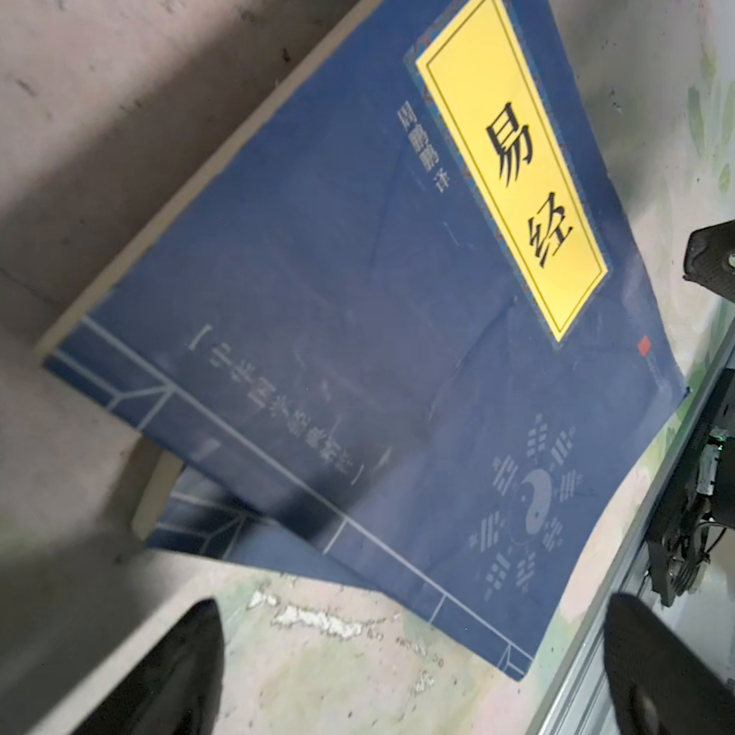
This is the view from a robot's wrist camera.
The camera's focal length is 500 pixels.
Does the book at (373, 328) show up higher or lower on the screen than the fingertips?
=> Higher
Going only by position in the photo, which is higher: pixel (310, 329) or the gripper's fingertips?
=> Pixel (310, 329)
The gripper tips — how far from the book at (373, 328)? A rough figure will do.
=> About 53 mm
